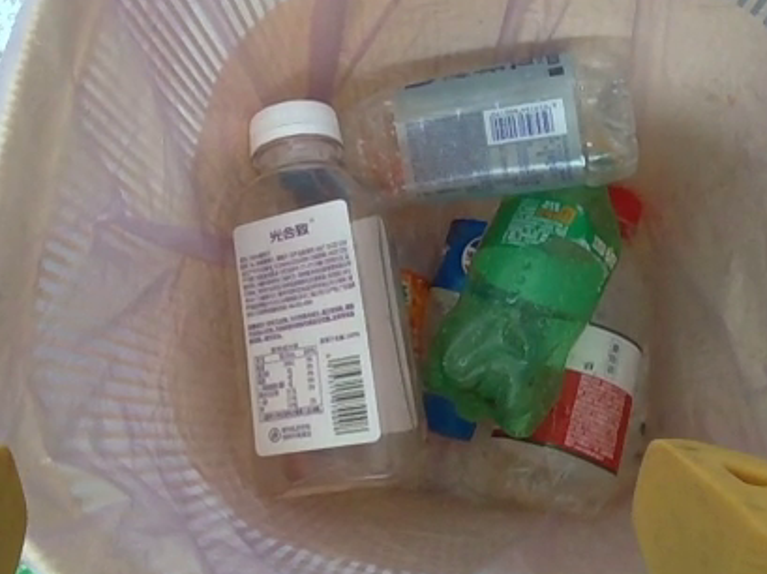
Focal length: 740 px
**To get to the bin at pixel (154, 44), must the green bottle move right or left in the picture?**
left

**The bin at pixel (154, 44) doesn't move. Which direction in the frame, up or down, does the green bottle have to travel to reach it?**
up

